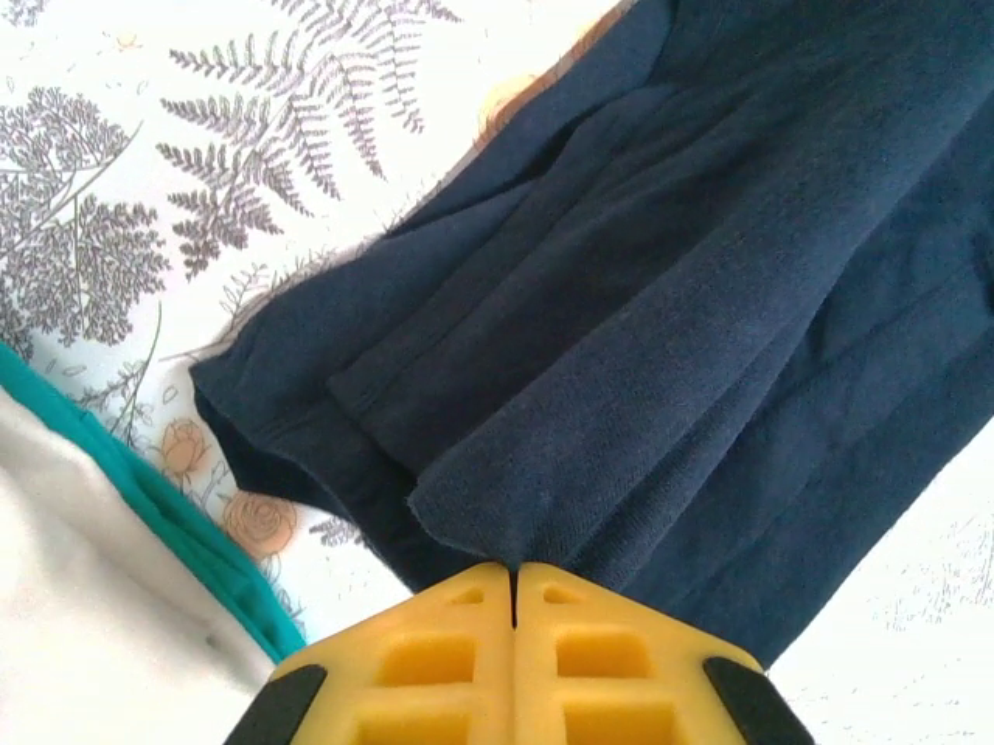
between the navy cloth @ (x=671, y=353) and the orange rose @ (x=260, y=523) which is further from camera
Answer:
the orange rose
How wide is the orange rose @ (x=260, y=523), so I know how far to open the claw? Roughly is fine.
Answer:
around 27 mm
